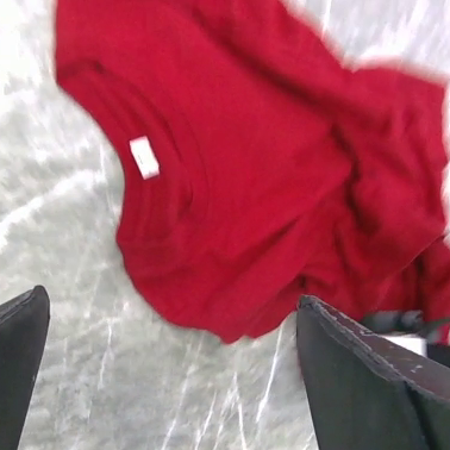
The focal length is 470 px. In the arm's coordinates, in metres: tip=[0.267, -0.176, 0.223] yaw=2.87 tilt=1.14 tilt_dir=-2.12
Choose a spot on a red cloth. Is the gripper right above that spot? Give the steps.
Red cloth: pixel (295, 188)
Spot straight below the gripper: (32, 317)
Offset right in the picture ~ 0.215 m
Offset up in the picture ~ 0.121 m
Picture right, in the arm's axes = (cos(yaw), sin(yaw)) = (cos(2.87), sin(2.87)) = (-0.963, 0.268)
Picture up, in the arm's axes = (-sin(yaw), cos(yaw)) = (-0.268, -0.963)
Move = offset right * picture right + offset up * picture up = 0.215 * (-0.963, 0.268) + 0.121 * (-0.268, -0.963) = (-0.239, -0.059) m
Target = tip + move = (0.267, -0.176) + (-0.239, -0.059) = (0.028, -0.235) m
Distance to move = sqrt((-0.239)**2 + (-0.059)**2) = 0.246 m
Lined up (within 0.02 m)? 0.246 >= 0.02, so no
